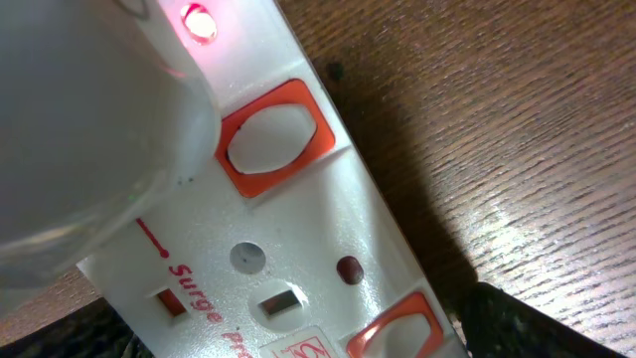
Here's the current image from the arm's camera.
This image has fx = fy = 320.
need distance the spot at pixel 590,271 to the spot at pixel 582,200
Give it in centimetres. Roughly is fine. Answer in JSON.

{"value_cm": 2}

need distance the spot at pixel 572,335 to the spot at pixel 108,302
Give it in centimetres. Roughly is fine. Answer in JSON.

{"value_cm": 10}

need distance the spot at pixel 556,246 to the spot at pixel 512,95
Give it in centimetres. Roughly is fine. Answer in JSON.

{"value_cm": 5}

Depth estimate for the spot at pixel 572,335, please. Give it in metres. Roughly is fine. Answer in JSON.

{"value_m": 0.06}

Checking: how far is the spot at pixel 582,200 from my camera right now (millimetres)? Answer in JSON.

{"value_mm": 88}

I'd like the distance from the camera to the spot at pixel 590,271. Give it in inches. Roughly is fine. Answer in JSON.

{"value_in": 4}

